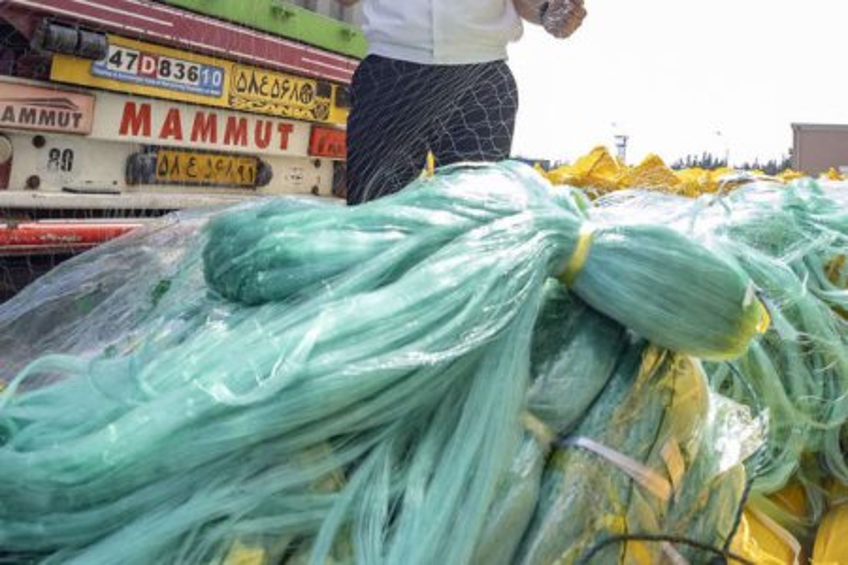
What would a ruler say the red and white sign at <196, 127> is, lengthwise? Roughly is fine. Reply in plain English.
0.8 metres end to end.

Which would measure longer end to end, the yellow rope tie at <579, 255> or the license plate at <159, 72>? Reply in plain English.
That's the license plate.

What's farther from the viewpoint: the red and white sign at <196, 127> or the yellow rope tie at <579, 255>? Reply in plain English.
The red and white sign is further away.

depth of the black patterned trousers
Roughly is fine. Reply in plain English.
3.3 metres or so.

